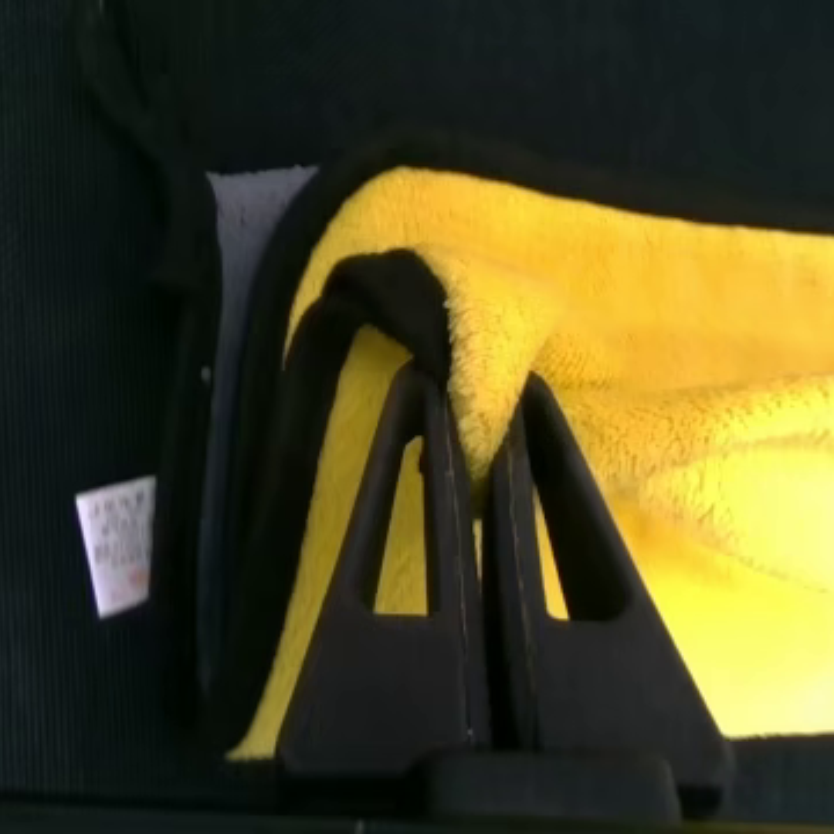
Input: length the white label please
Output: 1.0 inches
Input: What's the distance to the white label from the camera position?
Output: 6.0 inches
Input: The white label — how wide is it in reality?
Output: 0.5 inches
